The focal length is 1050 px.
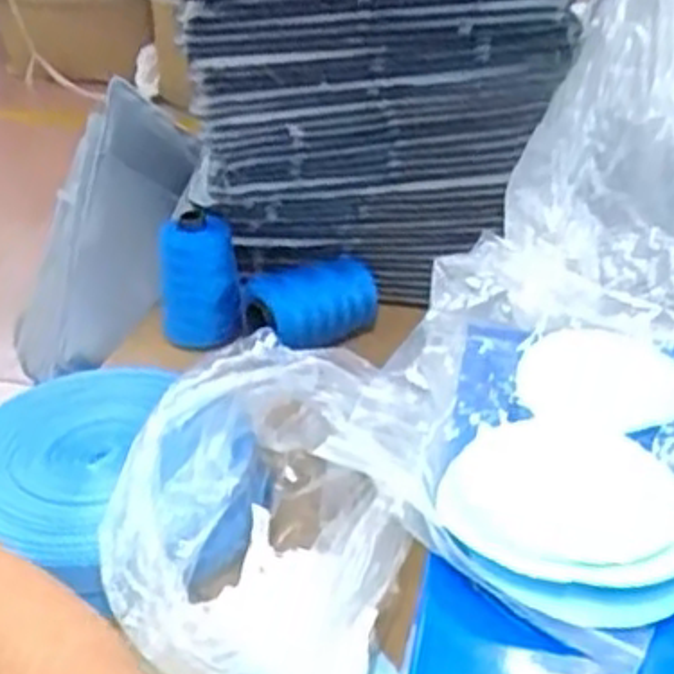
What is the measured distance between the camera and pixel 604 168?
0.75 m

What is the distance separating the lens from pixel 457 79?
2.749 ft

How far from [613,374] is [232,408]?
0.24m

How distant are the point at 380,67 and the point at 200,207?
193mm

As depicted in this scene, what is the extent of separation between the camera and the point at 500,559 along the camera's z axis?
50.5cm

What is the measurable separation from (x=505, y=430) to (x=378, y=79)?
358 mm

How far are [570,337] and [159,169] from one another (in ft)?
1.72

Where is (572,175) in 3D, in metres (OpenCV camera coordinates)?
(0.169, -0.117, 0.756)

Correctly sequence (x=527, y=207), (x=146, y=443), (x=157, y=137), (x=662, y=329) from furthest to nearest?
(x=157, y=137) → (x=527, y=207) → (x=662, y=329) → (x=146, y=443)

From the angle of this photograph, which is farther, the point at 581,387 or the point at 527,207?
the point at 527,207

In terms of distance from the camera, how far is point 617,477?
0.56 m

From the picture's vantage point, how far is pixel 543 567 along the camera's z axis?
1.652 feet

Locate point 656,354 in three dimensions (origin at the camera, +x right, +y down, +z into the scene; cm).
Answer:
(20.5, 1.1, 67.8)

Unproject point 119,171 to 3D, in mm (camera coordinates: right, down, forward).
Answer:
(-219, -166, 1042)

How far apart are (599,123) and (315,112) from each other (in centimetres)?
23.1

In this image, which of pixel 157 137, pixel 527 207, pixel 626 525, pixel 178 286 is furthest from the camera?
pixel 157 137

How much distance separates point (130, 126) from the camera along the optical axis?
1033mm

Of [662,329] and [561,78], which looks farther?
[561,78]

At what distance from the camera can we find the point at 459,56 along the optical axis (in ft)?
2.71

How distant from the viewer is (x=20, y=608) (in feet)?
1.04

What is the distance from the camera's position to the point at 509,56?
0.82 meters

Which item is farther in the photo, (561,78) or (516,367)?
(561,78)

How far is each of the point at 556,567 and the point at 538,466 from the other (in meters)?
0.08
